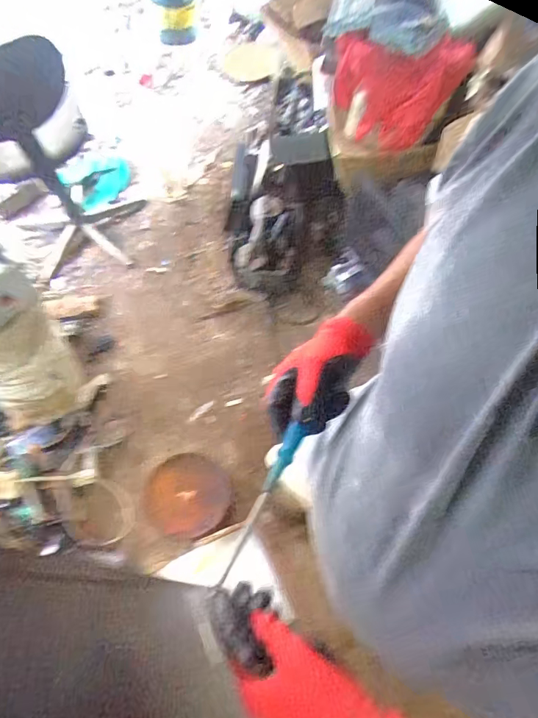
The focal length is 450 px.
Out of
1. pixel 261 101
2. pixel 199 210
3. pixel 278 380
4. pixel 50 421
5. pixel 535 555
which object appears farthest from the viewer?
pixel 261 101

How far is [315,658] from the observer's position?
36.2 cm

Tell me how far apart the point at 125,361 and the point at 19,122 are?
0.772m

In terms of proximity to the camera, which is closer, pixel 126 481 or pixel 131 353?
pixel 126 481

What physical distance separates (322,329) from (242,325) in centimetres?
111.1

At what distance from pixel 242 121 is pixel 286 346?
3.857ft

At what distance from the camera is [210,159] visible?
6.409 feet

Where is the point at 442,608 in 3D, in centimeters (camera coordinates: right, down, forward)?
(11.6, 16.7, 30.2)

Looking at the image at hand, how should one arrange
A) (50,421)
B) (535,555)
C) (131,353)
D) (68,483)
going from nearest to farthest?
(535,555) < (68,483) < (50,421) < (131,353)

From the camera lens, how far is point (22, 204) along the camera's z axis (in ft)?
6.048

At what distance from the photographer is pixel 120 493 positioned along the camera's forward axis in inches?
55.35

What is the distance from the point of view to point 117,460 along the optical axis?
1423 mm

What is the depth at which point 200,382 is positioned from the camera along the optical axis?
1.554 m

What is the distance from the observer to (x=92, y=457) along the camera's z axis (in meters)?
1.392

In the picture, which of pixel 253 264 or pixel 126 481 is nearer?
pixel 126 481

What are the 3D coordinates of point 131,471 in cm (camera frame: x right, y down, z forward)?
(-43.3, 35.6, 142.9)

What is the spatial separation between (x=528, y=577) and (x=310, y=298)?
1.476 meters

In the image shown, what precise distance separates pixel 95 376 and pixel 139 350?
18.2 cm

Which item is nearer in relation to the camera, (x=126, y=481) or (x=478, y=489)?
(x=478, y=489)

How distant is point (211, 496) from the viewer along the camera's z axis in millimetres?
1201

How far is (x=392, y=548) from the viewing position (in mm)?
346

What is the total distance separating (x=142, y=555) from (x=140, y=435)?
361 millimetres

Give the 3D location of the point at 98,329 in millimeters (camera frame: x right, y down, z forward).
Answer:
(-633, -111, 1683)
